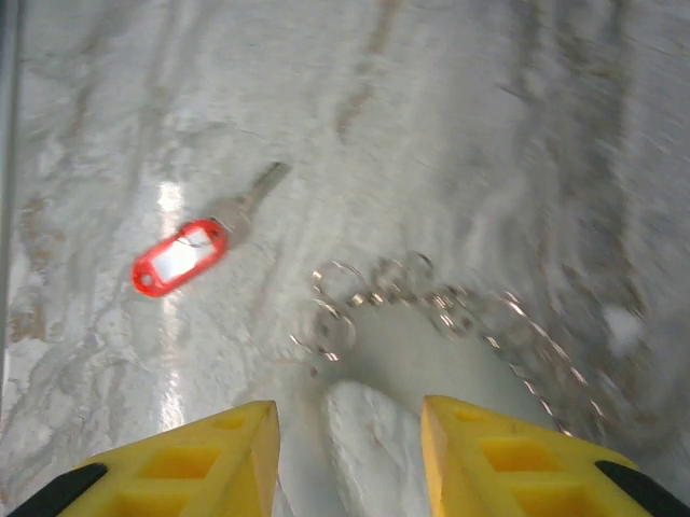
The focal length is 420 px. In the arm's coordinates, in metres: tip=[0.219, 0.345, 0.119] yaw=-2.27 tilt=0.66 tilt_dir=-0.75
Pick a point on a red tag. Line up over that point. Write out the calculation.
Red tag: at (178, 257)
Where the gripper would land: (342, 383)
Error right in the image ≈ -0.077 m
Error up in the image ≈ 0.059 m
Image right, in the arm's axes = (cos(yaw), sin(yaw)) = (cos(-2.27), sin(-2.27)) = (-0.644, -0.765)
Image up, in the arm's axes = (-sin(yaw), cos(yaw)) = (0.765, -0.644)
Move = error right × image right + error up × image up = -0.077 × (-0.644, -0.765) + 0.059 × (0.765, -0.644) = (0.095, 0.021) m
New position = tip + move = (0.219, 0.345) + (0.095, 0.021) = (0.314, 0.366) m
Length of the move = √(0.095² + 0.021²) = 0.097 m
Already lined up (within 0.02 m)? 0.097 ≥ 0.02, so no
